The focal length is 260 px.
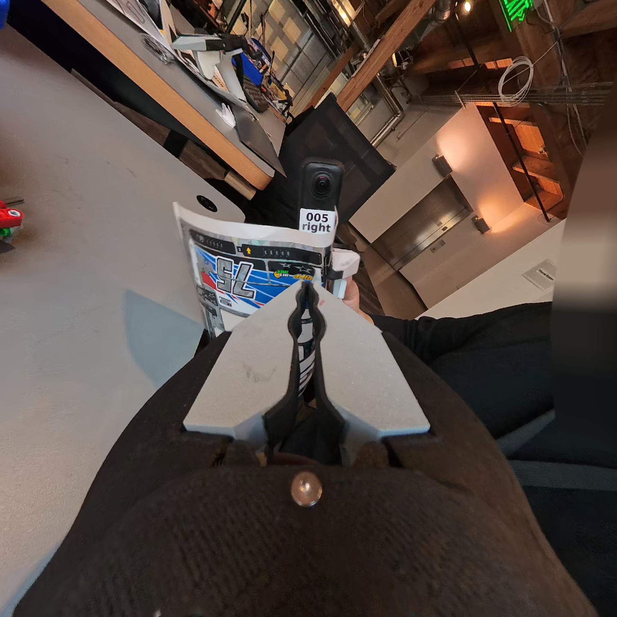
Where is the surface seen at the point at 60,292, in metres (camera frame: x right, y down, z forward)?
(-0.171, -0.011, 0.178)

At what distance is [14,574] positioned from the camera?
103mm

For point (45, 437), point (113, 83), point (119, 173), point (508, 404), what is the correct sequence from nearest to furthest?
point (45, 437)
point (508, 404)
point (119, 173)
point (113, 83)

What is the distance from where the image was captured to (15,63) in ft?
0.96

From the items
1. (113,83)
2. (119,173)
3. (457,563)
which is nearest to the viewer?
(457,563)

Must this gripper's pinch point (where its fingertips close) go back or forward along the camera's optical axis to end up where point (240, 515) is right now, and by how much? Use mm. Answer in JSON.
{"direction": "back", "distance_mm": 106}

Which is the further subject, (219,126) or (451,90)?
(451,90)

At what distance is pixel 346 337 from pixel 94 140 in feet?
1.32

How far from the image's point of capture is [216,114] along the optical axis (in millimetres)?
461

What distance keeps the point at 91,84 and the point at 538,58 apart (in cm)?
454.8

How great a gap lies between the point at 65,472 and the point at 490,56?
5606 millimetres

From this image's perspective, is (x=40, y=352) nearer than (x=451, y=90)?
Yes

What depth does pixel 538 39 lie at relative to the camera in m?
2.80

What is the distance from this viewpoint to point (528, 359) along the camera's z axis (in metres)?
0.27

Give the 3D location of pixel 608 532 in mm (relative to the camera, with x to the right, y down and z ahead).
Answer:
(193, 145, 167)

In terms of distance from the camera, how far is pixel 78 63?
381 millimetres

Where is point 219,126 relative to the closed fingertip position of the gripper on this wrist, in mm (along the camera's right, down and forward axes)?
(-148, -289, 281)

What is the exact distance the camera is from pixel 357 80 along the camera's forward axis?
9.730ft

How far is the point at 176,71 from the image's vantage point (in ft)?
1.47

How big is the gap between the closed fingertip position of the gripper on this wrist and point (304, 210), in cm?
16.1

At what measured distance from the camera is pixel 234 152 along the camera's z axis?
43.1 centimetres

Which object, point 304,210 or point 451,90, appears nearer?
point 304,210

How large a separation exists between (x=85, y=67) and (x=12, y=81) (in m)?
0.17

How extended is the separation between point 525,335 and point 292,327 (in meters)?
0.32

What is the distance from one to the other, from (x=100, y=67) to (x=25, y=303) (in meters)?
0.43

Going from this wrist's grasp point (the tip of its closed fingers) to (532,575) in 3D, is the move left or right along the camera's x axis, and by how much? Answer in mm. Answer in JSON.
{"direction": "right", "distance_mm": 36}

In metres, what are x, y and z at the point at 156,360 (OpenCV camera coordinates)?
(-0.115, 0.039, 0.197)
